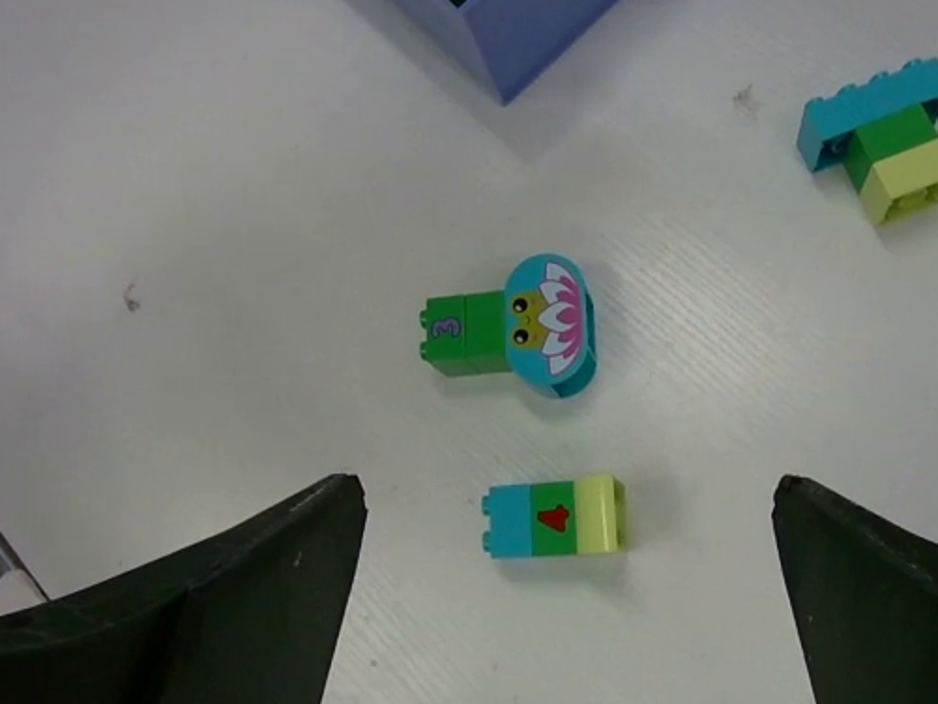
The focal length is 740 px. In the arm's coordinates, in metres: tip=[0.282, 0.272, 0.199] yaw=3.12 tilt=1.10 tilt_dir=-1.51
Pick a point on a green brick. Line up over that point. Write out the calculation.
Green brick: at (897, 133)
Spot straight below the gripper: (643, 535)
Offset right in the image ~ 0.121 m
Offset up in the image ~ 0.173 m
Image right, in the arm's axes = (cos(yaw), sin(yaw)) = (cos(3.12), sin(3.12)) = (-1.000, 0.022)
Image up, in the arm's axes = (-sin(yaw), cos(yaw)) = (-0.022, -1.000)
Move = offset right * image right + offset up * image up = 0.121 * (-1.000, 0.022) + 0.173 * (-0.022, -1.000) = (-0.125, -0.170) m
New position = tip + move = (0.282, 0.272) + (-0.125, -0.170) = (0.157, 0.102) m
Distance to move = sqrt((-0.125)**2 + (-0.170)**2) = 0.211 m
Lined up to begin with (within 0.02 m)? 0.211 >= 0.02, so no
